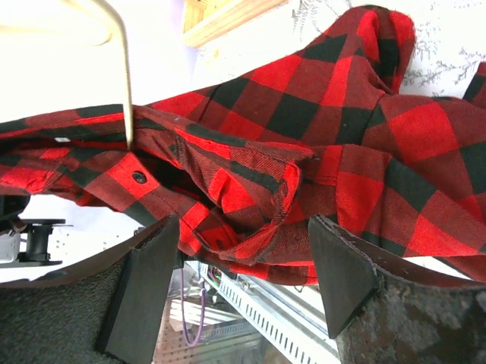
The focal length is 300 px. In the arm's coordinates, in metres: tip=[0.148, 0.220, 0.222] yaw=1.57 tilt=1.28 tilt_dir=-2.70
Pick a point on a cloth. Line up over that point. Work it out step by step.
Cloth: pixel (311, 134)
Spot straight below the gripper: (375, 226)
Offset right in the image ≈ -0.057 m
Offset up in the image ≈ 0.085 m
Image right, in the arm's axes = (cos(yaw), sin(yaw)) = (cos(1.57), sin(1.57)) = (0.001, 1.000)
Image up, in the arm's axes = (-sin(yaw), cos(yaw)) = (-1.000, 0.001)
Move = offset right * image right + offset up * image up = -0.057 * (0.001, 1.000) + 0.085 * (-1.000, 0.001) = (-0.085, -0.057) m
Goal = tip + move = (0.148, 0.220) + (-0.085, -0.057) = (0.063, 0.163) m
Distance to move = sqrt((-0.085)^2 + (-0.057)^2) = 0.102 m
Lined up before the move (within 0.02 m)? 0.102 >= 0.02, so no
